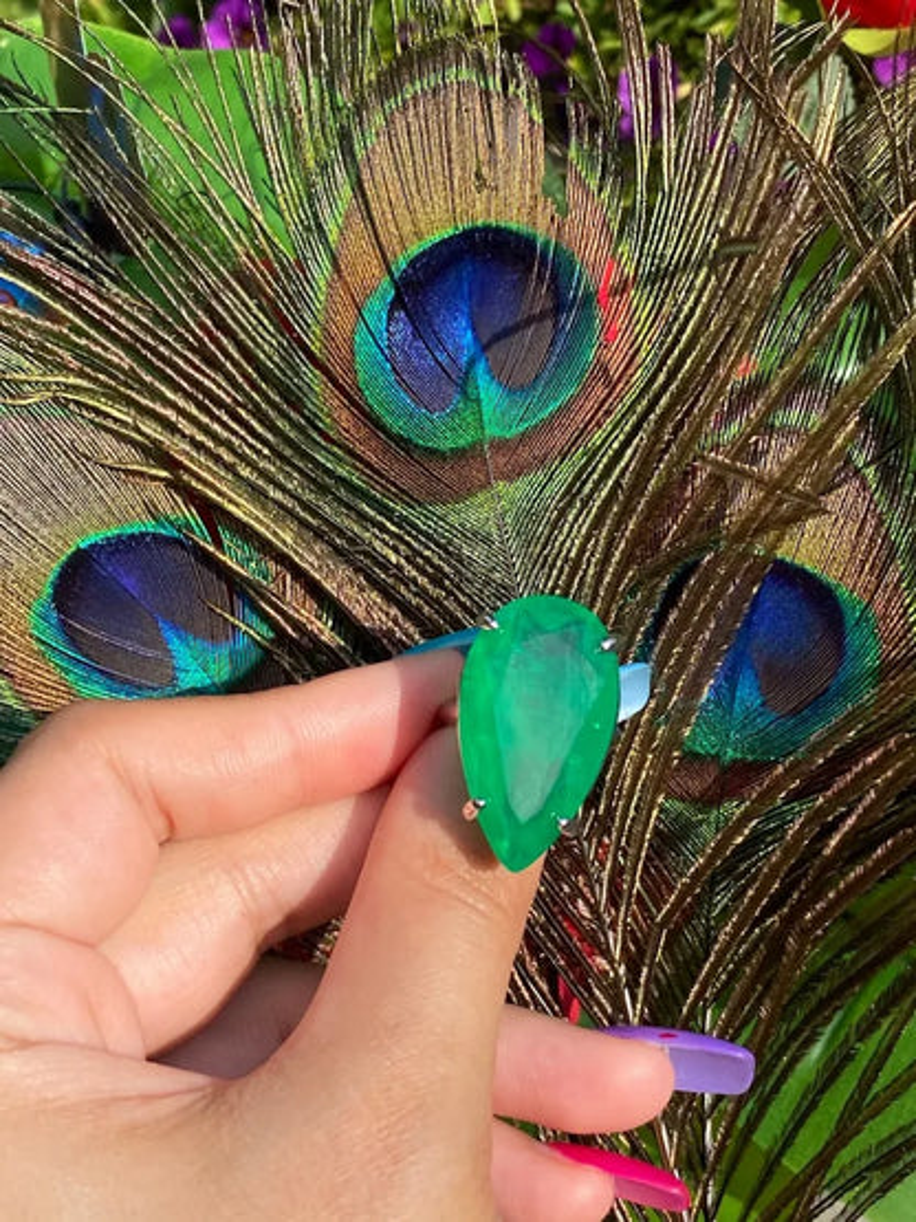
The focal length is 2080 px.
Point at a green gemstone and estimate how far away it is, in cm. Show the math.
Position in the image: (536, 721)
Edges: (514, 868), (553, 597)
Span in the image = √((553 - 514)² + (868 - 597)²) = 274 px
True span ≈ 2.6 cm
Distance from the camera = focal length · true span / span in the image = 2080 · 2.6 / 274 = 19.7 cm
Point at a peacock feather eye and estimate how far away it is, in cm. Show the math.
Position in the image: (467, 293)
Edges: (459, 56), (472, 496)
Span in the image = √((472 - 459)² + (496 - 56)²) = 440 px
True span ≈ 5.6 cm
Distance from the camera = focal length · true span / span in the image = 2080 · 5.6 / 440 = 26.5 cm
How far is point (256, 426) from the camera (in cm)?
25.3
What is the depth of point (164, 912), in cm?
22.4
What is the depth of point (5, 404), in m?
0.24
